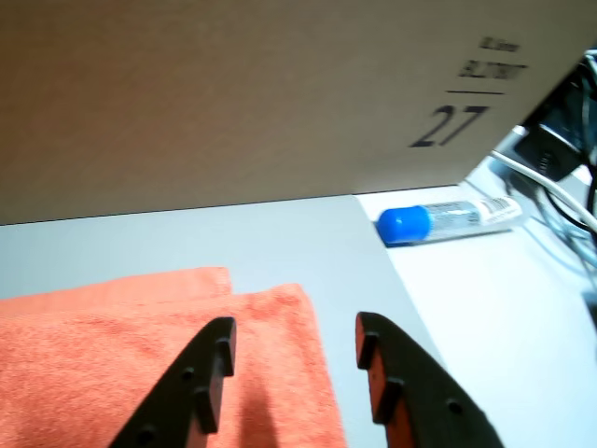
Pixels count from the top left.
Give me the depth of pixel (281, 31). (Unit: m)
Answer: 0.129
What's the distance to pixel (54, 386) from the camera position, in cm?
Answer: 13.0
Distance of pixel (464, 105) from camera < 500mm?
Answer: yes
